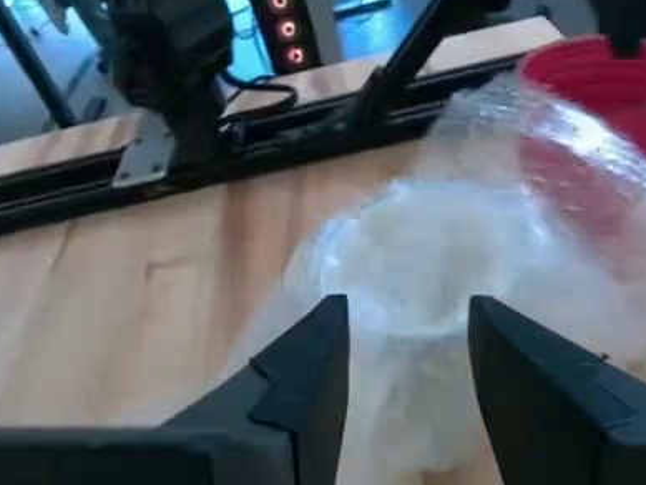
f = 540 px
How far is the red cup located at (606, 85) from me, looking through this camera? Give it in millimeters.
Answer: 304
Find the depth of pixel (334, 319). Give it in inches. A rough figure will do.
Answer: 4
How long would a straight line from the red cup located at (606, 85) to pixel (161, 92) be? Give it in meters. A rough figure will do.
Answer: 0.32
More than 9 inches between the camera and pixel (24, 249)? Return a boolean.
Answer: True
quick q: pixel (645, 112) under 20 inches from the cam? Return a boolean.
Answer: True
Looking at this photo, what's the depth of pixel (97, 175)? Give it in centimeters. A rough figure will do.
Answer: 53
